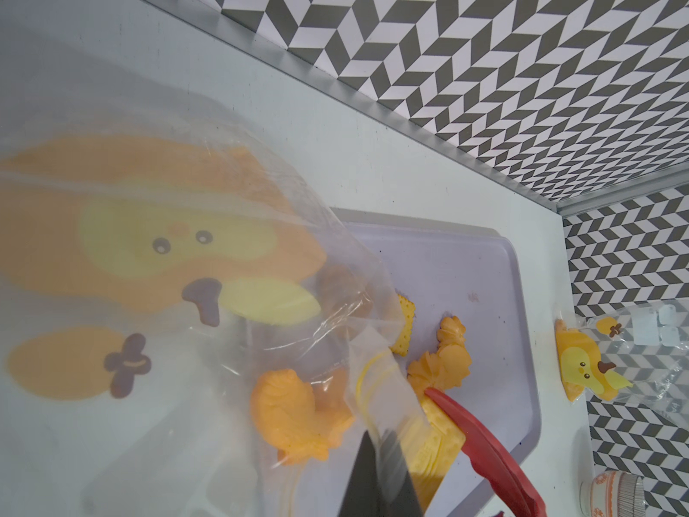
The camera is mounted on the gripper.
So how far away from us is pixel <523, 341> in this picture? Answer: 41.8 cm, roughly.
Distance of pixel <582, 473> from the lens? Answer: That's 49.4 cm.
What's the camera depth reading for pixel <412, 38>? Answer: 26.0 cm.
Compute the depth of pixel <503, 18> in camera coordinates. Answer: Estimated at 24.6 cm.
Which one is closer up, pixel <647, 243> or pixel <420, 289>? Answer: Pixel <420, 289> is in front.
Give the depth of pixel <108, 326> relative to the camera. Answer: Roughly 14.4 cm.
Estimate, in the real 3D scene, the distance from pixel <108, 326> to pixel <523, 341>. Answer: 47.9 cm
